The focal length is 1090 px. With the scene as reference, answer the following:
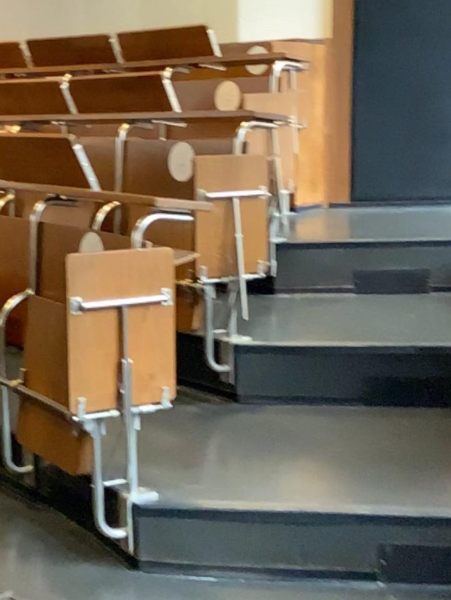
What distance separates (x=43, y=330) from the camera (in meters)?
3.37

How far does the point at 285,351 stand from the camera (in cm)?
377

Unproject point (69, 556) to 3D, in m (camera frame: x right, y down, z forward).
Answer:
(-0.42, 0.70, 2.95)

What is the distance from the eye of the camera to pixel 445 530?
277 centimetres

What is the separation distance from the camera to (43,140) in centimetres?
394

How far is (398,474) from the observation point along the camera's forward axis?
10.2 feet

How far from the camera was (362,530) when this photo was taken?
9.12 ft

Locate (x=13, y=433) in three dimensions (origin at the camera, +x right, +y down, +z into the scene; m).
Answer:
(-0.66, 0.42, 3.37)

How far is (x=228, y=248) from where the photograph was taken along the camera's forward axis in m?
3.51

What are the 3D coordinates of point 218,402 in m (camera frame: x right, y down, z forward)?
(-0.02, 0.35, 3.72)

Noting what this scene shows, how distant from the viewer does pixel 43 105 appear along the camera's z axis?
4793 millimetres

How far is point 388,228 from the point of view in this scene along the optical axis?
16.6 ft
